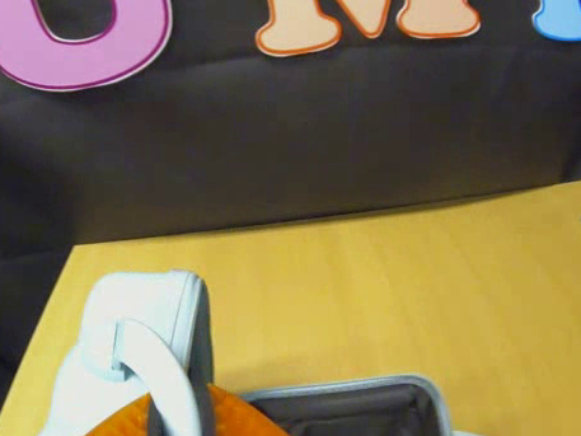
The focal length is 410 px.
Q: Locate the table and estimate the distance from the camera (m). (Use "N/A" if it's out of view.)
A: (x=389, y=303), 0.549 metres
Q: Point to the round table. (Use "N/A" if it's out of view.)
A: N/A
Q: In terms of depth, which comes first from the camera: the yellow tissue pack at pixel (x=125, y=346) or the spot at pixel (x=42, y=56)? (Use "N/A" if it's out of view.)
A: N/A
